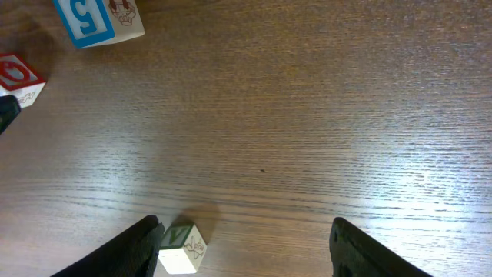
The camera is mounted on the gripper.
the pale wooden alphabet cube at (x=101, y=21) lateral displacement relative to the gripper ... Left 0.08 metres.
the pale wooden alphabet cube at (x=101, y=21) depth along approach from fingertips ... 0.07 metres.
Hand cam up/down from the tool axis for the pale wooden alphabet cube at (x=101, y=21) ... Up.
